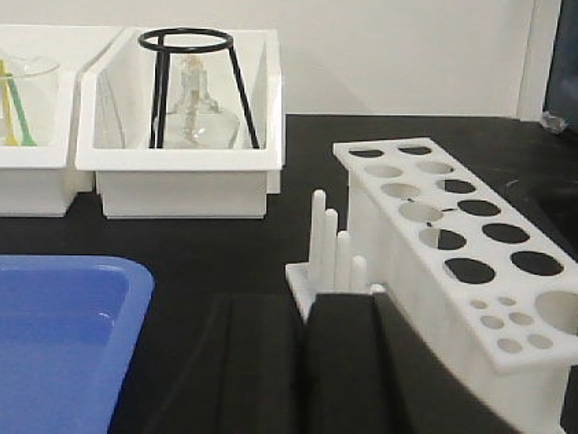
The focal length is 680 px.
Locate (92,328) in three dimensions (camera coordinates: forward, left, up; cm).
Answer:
(41.7, 11.8, -6.7)

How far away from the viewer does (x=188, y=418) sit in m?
0.08

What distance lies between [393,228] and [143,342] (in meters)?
0.17

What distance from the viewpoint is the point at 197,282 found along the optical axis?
46.8cm

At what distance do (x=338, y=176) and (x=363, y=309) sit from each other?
1.728ft

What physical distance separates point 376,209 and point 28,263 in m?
0.22

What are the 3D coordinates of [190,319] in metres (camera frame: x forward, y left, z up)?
(0.431, 0.062, -0.064)

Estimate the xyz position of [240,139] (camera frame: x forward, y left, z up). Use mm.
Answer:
(630, 45, 72)

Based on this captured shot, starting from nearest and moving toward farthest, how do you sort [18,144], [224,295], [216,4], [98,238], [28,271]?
1. [28,271]
2. [224,295]
3. [98,238]
4. [18,144]
5. [216,4]

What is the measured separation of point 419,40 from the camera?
0.76 m

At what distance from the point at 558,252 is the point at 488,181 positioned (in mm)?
318

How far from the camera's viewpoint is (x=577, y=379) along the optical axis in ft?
1.27

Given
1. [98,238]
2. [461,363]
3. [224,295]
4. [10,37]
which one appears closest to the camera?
[461,363]

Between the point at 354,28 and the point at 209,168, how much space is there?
334mm

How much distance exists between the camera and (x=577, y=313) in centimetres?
28.8

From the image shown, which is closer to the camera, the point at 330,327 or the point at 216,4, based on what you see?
the point at 330,327

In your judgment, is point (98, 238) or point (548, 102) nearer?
point (98, 238)

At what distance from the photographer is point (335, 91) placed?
2.579ft

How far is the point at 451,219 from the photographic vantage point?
0.35 m

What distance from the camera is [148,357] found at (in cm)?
40.0

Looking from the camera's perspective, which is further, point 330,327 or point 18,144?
point 18,144

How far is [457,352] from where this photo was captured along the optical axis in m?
0.30

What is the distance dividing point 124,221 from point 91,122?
8.4 centimetres
